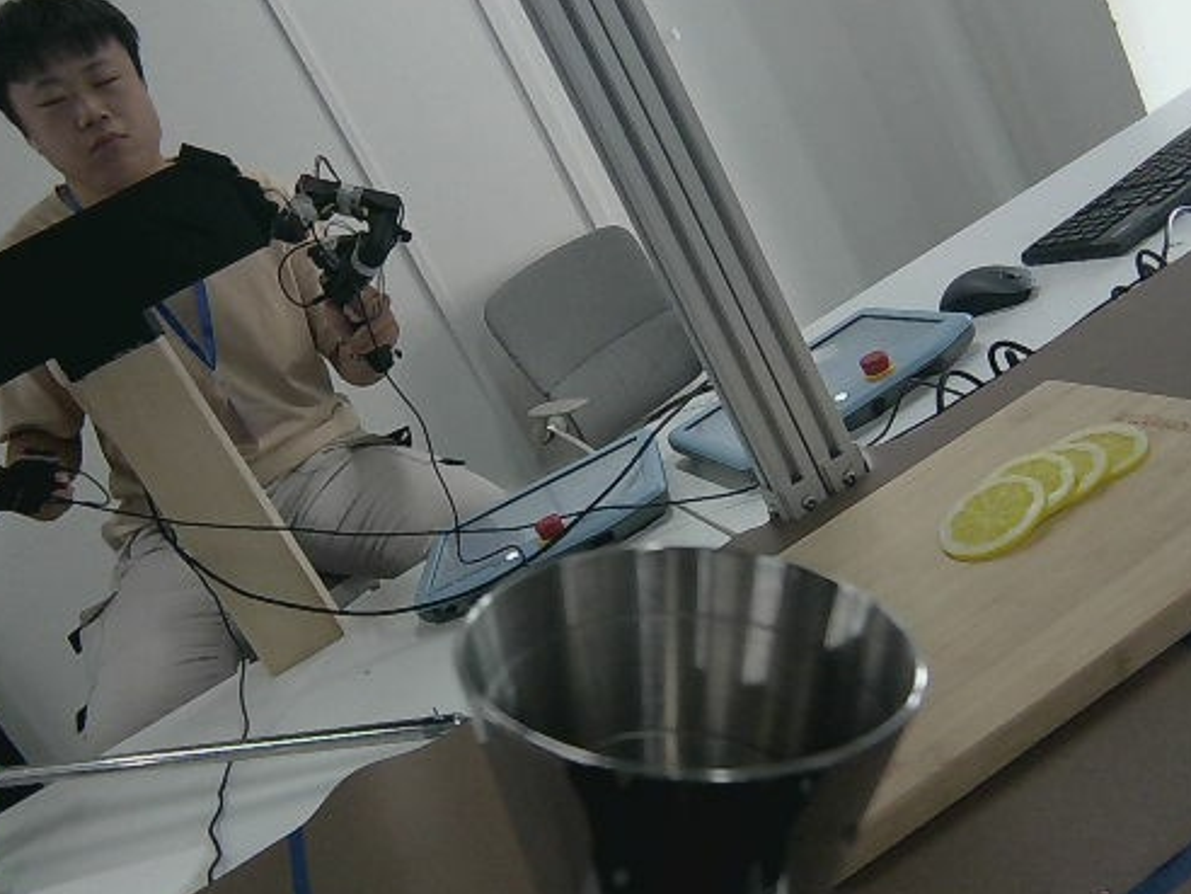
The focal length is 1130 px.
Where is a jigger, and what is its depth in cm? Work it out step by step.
Position in the image: (664, 832)
Edge pixels: (492, 770), (882, 770)
Span in the image = 882 - 492 = 390 px
Physical span ≈ 6.7 cm
Distance = focal length · physical span / span in the image = 1130 · 6.7 / 390 = 19.4 cm
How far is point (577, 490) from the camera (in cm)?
125.9
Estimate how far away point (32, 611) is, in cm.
238.1
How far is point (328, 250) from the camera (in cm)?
133.1
